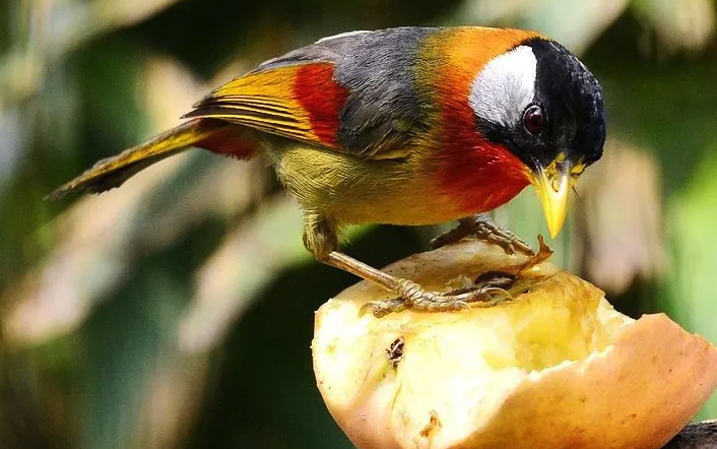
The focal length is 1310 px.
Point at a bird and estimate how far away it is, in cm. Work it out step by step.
Pixel: (398, 136)
Endpoints: (53, 193), (601, 124)
Apparent span = sqrt((601 - 53)^2 + (193 - 124)^2) = 552 px
Real span ≈ 14.5 cm
Depth = focal length * real span / apparent span = 1310 * 14.5 / 552 = 34.4 cm
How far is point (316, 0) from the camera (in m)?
0.48
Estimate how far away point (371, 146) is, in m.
0.34
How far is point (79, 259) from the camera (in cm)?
46.7
